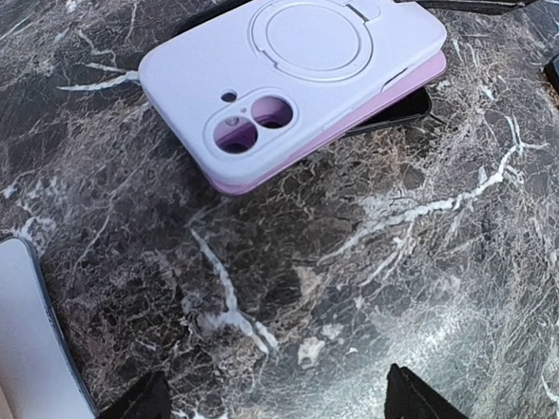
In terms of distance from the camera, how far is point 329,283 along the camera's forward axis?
159mm

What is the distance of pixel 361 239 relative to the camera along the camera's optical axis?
16.6 cm

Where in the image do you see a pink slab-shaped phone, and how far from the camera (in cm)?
(355, 121), 14.0 cm

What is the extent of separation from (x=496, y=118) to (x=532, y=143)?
44 millimetres

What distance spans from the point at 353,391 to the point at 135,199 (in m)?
0.149

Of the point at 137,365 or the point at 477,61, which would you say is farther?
the point at 477,61

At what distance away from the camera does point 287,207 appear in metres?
0.163

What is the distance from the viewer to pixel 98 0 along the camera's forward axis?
0.173 m

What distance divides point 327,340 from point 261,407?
0.156ft

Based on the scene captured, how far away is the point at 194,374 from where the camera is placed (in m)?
0.140

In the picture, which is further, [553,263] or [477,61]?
[477,61]

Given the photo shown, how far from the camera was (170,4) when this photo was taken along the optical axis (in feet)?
0.588

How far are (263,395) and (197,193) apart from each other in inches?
4.18

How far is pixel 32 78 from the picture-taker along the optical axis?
0.509 ft

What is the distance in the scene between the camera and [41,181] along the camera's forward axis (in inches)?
5.73

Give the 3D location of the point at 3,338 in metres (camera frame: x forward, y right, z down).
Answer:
(0.124, -0.151, 0.070)

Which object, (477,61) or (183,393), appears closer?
(183,393)

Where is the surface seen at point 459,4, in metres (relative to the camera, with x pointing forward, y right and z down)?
(0.148, 0.108, -0.123)
